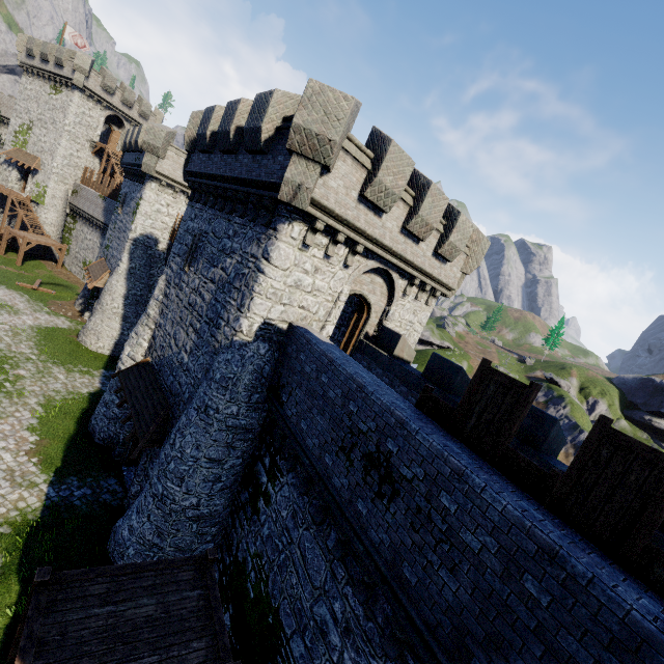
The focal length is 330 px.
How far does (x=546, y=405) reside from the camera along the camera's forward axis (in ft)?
179

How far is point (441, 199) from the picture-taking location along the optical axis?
1257 cm

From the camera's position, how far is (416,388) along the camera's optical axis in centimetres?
1156

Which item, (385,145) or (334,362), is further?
(385,145)

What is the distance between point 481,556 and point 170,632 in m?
7.56

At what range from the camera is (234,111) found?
12141 mm

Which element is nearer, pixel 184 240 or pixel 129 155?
pixel 184 240

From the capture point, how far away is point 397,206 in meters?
12.1

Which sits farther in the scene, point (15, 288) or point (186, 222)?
point (15, 288)

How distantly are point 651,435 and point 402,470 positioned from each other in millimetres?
77985

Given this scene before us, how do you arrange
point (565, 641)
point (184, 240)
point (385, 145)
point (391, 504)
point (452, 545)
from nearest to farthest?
point (565, 641) → point (452, 545) → point (391, 504) → point (385, 145) → point (184, 240)

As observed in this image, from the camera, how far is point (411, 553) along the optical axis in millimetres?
5812

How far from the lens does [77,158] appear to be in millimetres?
40125

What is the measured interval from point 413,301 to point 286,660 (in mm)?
13126

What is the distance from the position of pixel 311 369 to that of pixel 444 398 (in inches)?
173

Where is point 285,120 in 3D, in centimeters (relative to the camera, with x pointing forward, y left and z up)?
(1056, 147, 672)

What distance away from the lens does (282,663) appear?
8.34 m

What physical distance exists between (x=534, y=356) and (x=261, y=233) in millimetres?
82409

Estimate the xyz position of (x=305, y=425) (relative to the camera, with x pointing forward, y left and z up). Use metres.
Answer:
(9.32, 0.74, -2.64)

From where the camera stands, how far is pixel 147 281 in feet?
87.2

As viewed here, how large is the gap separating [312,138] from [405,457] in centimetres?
839

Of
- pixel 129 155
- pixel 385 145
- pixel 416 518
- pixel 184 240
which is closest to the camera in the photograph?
pixel 416 518

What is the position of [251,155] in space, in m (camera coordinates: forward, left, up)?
(11.67, 2.83, 6.22)
